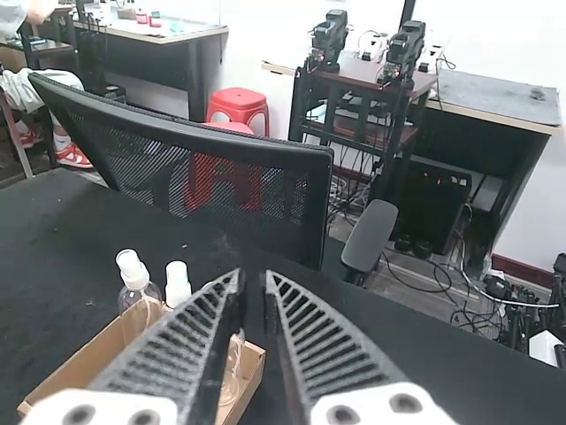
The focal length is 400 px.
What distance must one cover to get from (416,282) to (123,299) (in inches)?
49.35

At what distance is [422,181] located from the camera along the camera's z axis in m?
1.456

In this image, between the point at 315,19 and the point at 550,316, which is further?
the point at 315,19

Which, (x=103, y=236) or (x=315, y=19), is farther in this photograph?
(x=315, y=19)

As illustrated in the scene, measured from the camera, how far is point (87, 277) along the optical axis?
20.00 inches

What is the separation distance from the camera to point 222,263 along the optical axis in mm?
541

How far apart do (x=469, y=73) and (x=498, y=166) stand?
0.349 m

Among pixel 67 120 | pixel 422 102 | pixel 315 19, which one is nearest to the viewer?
pixel 67 120

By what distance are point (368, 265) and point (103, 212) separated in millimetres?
433

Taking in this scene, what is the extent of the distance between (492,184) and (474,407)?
1299 mm

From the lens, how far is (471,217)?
1618 mm

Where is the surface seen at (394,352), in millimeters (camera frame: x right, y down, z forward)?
(128, 157, 438)

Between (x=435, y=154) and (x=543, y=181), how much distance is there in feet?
1.179

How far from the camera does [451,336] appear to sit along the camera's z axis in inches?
18.19

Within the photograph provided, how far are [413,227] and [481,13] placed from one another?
2.522ft

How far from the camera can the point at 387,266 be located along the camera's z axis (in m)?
1.473

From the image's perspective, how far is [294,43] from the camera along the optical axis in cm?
178.5

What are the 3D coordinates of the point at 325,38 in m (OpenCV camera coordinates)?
(0.127, -0.449, 1.059)

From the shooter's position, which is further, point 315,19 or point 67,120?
point 315,19

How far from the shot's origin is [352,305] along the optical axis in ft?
1.611

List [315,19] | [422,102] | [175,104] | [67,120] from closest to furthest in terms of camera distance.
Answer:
[67,120]
[422,102]
[315,19]
[175,104]

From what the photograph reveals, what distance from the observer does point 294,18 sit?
1731 mm

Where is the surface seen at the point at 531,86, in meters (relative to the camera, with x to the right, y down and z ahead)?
(0.856, -0.412, 1.351)
